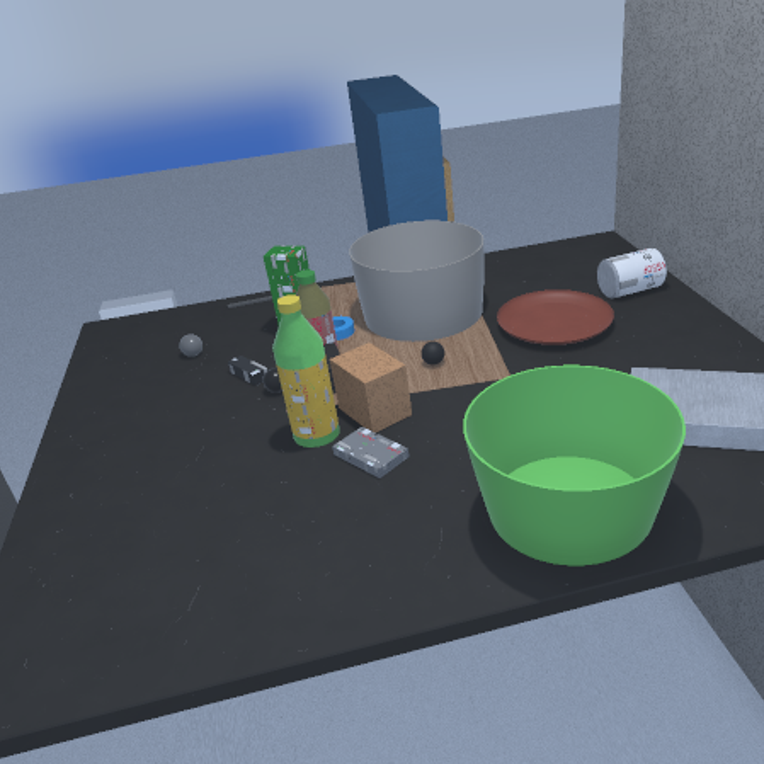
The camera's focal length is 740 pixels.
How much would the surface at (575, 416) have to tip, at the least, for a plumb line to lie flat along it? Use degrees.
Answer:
11°
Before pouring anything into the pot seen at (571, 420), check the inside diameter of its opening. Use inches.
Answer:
9.7 inches
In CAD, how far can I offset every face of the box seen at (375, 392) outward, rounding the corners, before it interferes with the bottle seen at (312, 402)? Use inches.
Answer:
1.0 inches
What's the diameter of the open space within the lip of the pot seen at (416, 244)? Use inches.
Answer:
9.4 inches
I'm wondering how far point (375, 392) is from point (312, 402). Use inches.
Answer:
3.6 inches
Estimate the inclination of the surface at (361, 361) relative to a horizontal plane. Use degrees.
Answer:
0°
